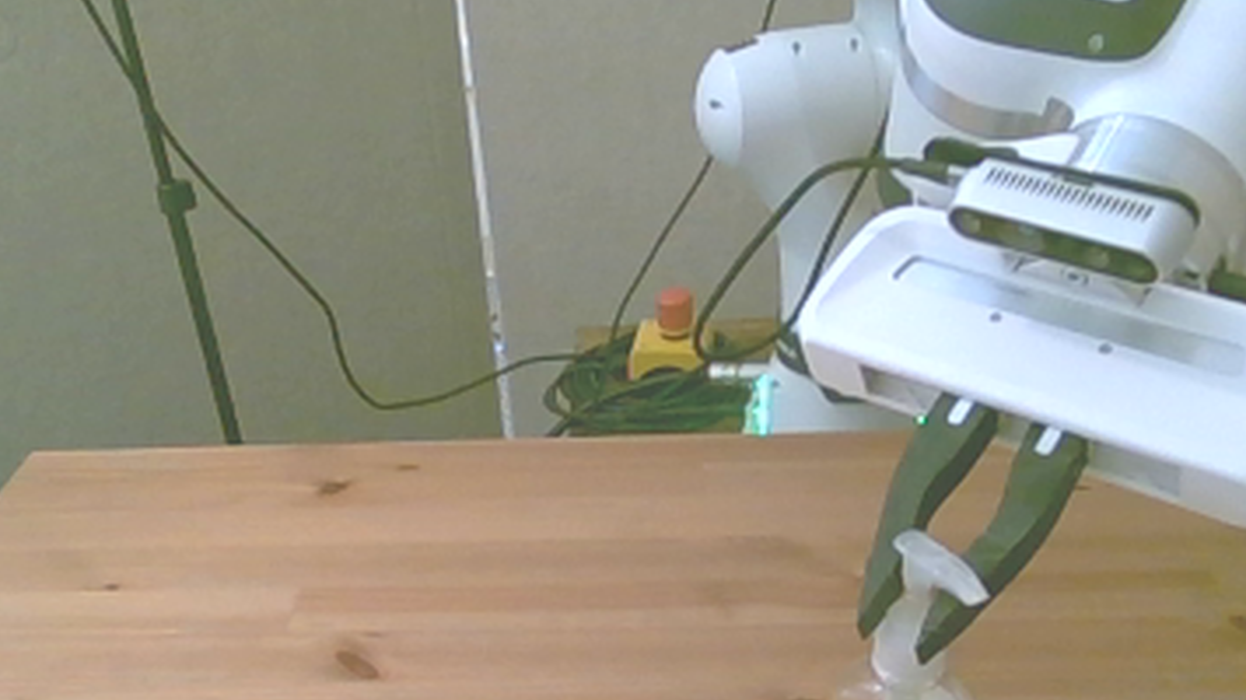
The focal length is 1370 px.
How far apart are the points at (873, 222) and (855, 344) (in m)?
0.06
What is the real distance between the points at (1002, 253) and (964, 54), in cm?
8.7
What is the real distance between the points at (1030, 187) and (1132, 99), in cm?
5.4
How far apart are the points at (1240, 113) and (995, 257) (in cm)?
10.7
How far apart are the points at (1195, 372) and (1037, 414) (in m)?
0.06
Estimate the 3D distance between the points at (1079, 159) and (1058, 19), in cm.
5.8
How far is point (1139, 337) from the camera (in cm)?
51.6
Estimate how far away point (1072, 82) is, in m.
0.55
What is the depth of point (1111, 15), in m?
0.54
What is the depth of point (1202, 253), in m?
0.52
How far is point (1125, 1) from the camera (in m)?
0.54
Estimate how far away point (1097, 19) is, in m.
0.54
